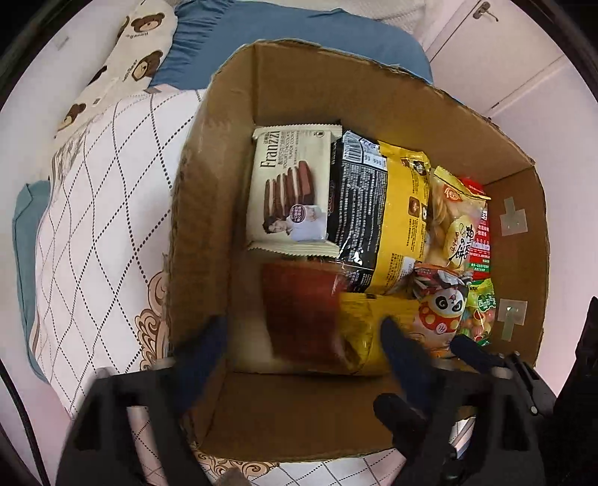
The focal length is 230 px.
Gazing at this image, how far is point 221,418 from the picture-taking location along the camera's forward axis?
11.0 cm

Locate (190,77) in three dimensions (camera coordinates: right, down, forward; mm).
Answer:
(-378, -611, 562)

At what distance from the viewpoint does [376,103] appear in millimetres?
149

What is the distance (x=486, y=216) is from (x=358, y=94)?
23.1 cm

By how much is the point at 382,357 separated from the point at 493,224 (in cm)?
23.8

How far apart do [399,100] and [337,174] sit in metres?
0.083

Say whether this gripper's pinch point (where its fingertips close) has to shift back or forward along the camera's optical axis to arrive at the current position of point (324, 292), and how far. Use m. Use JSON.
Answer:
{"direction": "forward", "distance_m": 0.029}

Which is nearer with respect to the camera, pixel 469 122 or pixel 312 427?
pixel 312 427

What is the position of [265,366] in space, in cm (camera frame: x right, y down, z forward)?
(-2.8, 9.5, 17.5)

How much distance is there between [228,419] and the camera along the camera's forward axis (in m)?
0.110

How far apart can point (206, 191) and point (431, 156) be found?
226 millimetres

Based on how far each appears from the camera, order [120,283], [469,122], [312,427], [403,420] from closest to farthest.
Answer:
[403,420], [312,427], [469,122], [120,283]

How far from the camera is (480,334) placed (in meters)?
0.187

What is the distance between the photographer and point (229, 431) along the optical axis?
99 millimetres

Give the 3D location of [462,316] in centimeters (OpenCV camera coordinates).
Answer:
(18.4, 7.2, 20.3)

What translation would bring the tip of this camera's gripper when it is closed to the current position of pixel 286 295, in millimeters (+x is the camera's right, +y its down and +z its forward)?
(-9, -3, 35)

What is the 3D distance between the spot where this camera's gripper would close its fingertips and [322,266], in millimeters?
45

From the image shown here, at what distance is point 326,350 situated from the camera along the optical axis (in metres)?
0.158

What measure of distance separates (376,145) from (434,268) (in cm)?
12.5

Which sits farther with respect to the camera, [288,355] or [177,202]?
[288,355]

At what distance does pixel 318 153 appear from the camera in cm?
16.4

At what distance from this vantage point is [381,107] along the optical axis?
0.498 feet

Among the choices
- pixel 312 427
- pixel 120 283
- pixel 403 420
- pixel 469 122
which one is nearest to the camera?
pixel 403 420

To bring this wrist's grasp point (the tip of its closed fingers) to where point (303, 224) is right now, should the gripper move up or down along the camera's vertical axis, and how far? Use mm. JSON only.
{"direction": "up", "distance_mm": 54}

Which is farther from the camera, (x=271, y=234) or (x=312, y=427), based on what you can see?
(x=271, y=234)

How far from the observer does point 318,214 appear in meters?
0.159

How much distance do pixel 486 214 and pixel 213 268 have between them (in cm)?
32.1
